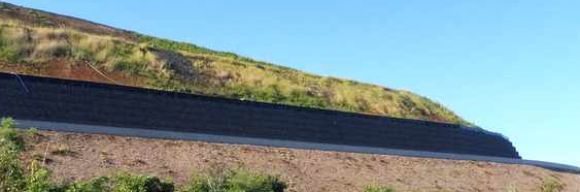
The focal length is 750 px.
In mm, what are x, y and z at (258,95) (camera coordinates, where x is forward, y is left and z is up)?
(54967, 2362, 36)

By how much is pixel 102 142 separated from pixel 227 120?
383 inches

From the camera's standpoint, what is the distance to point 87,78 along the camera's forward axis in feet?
156

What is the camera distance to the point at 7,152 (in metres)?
15.3

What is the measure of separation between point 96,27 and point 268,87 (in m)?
27.7

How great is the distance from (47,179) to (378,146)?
108 feet

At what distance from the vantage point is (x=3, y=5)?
2919 inches

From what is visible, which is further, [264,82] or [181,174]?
[264,82]

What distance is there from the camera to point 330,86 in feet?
212

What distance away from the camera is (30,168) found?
16.9 m

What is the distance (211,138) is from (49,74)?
14.5 m

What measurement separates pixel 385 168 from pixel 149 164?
627 inches

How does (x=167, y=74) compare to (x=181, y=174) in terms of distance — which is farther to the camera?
(x=167, y=74)

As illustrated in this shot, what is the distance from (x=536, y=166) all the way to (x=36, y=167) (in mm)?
47688

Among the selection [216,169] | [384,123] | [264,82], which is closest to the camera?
[216,169]

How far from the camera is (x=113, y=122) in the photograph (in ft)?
120

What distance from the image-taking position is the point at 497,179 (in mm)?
48983

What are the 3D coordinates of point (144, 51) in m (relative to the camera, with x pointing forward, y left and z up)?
(56.54, 11.06, 3.41)

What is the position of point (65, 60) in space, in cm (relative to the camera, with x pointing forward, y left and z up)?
(5013, 1521, 241)

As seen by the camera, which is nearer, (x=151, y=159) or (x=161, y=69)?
(x=151, y=159)

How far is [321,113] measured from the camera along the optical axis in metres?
46.0

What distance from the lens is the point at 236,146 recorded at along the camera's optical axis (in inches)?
1512

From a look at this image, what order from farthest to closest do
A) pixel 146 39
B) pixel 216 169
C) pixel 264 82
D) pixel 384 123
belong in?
1. pixel 146 39
2. pixel 264 82
3. pixel 384 123
4. pixel 216 169
